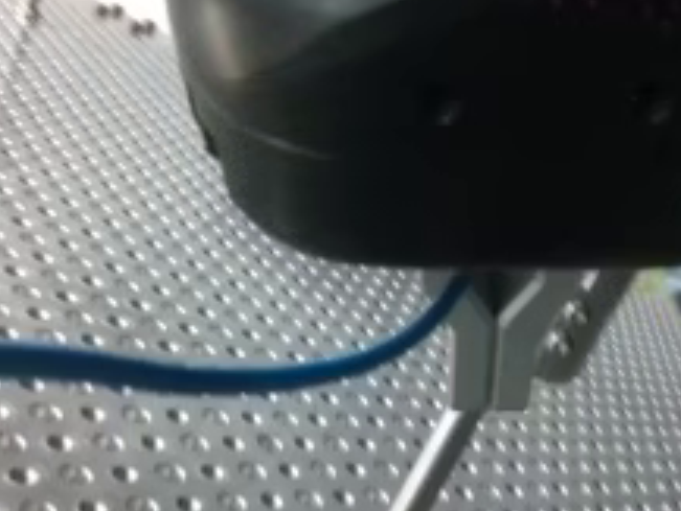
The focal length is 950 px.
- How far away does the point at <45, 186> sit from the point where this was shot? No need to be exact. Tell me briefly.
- Somewhere near 44 cm.
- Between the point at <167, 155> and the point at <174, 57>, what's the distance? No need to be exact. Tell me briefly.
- Roughly 25 cm in a straight line.
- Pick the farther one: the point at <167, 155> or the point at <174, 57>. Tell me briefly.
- Probably the point at <174, 57>.
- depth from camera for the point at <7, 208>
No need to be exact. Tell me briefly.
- 40 cm.
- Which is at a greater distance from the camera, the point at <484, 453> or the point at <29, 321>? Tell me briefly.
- The point at <484, 453>, I'd say.
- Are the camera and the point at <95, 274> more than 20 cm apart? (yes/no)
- yes
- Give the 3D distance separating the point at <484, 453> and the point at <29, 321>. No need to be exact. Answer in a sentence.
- That's roughly 18 cm.
